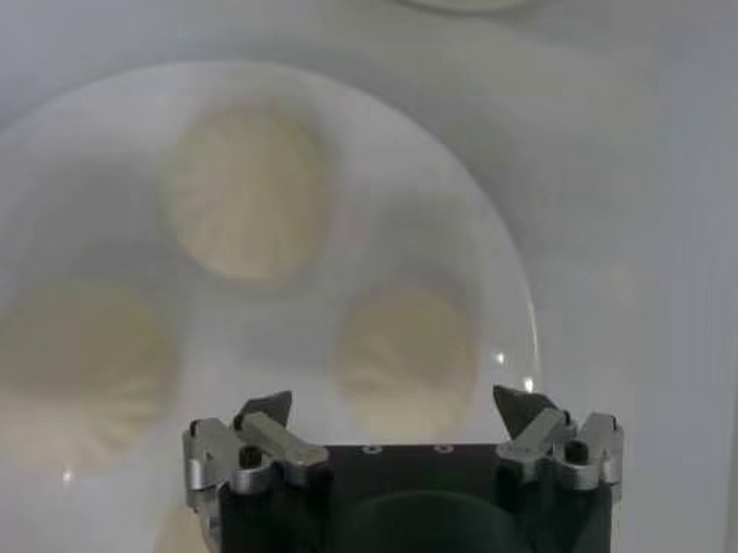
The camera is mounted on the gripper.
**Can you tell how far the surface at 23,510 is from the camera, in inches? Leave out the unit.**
8.6

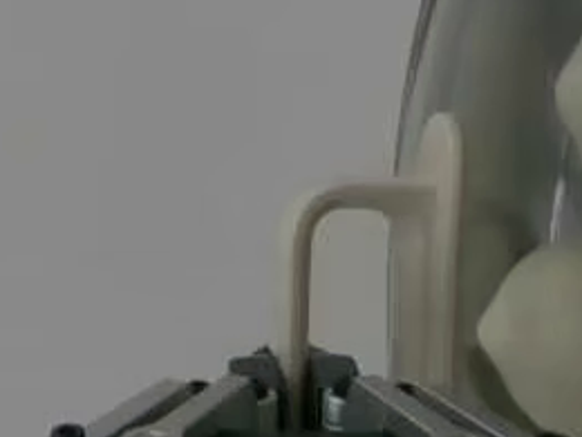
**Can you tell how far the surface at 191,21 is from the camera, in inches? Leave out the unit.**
18.5

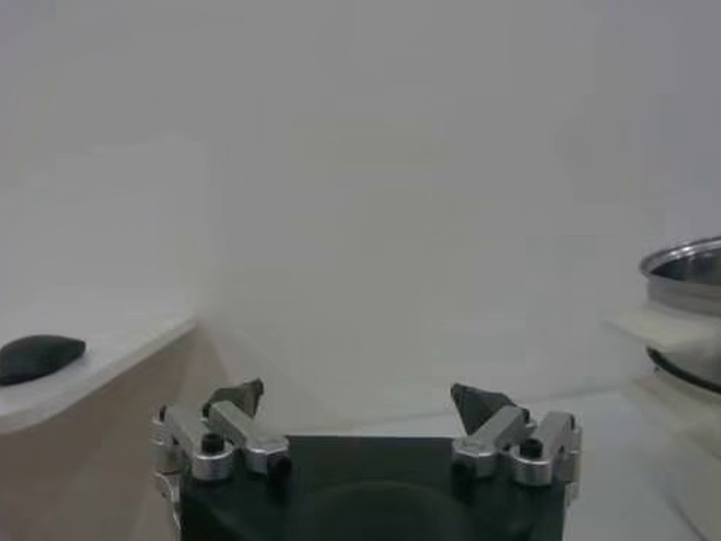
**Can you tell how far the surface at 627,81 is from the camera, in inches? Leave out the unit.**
24.0

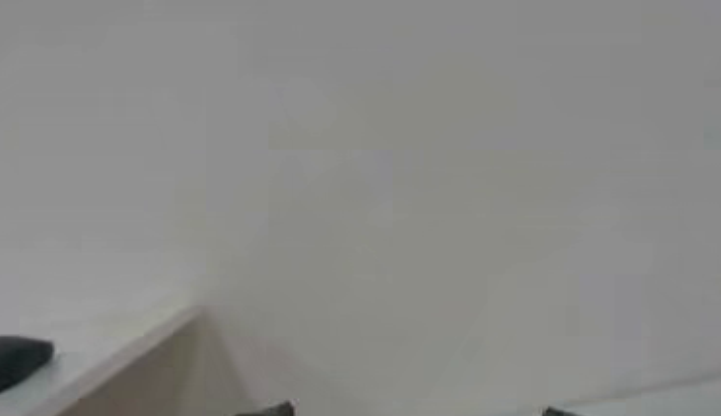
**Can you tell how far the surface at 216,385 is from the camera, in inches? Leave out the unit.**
29.0

